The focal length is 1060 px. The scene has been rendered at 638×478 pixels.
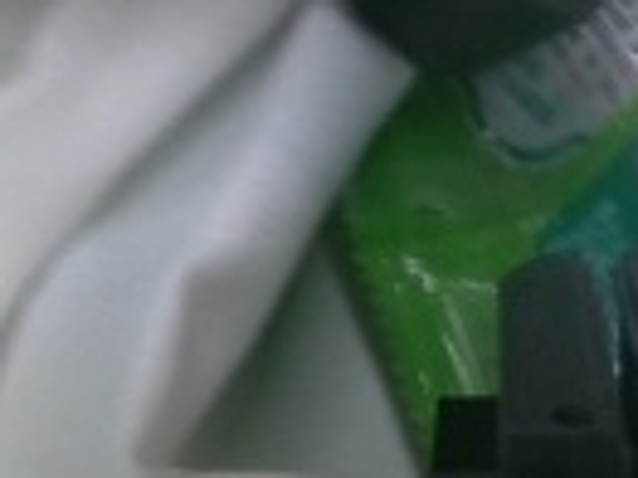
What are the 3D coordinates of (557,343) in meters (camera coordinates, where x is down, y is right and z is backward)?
(0.008, 0.019, -0.081)

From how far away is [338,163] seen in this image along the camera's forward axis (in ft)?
0.469

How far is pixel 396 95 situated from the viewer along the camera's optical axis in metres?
0.147

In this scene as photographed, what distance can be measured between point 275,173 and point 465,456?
0.061 metres

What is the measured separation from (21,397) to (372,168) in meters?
0.057

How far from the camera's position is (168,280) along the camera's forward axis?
0.390 ft

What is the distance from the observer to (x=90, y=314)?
0.120 meters

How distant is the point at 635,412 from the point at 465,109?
78mm

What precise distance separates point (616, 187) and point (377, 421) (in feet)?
0.144

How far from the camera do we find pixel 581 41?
14.6 centimetres

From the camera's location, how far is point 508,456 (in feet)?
0.236

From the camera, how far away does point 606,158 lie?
13.9 centimetres

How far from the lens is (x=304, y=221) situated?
5.47 inches

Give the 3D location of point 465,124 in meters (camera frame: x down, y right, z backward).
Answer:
(-0.016, 0.021, -0.149)

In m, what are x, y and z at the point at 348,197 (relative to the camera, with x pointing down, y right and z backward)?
(-0.006, 0.005, -0.150)

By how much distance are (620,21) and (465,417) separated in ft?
0.278

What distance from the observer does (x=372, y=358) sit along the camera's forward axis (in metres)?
0.141
